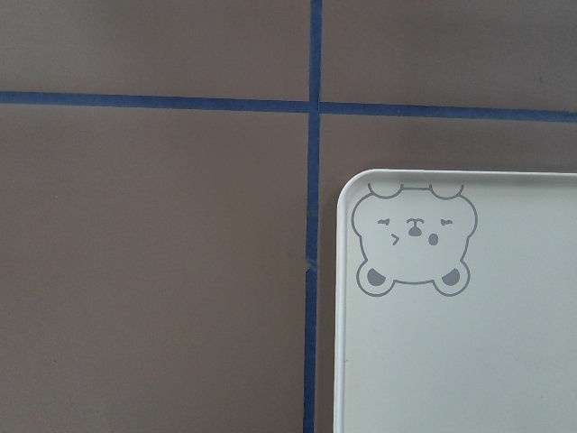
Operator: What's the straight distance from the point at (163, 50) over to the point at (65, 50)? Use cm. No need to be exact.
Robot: approx. 8 cm
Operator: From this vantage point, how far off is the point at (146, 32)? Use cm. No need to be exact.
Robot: approx. 35 cm
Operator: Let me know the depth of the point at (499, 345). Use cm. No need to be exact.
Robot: approx. 38 cm
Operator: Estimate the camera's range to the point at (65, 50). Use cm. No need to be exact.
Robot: approx. 34 cm
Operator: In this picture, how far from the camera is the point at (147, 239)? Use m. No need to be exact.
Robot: approx. 0.35 m
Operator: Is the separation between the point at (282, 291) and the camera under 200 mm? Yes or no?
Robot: no
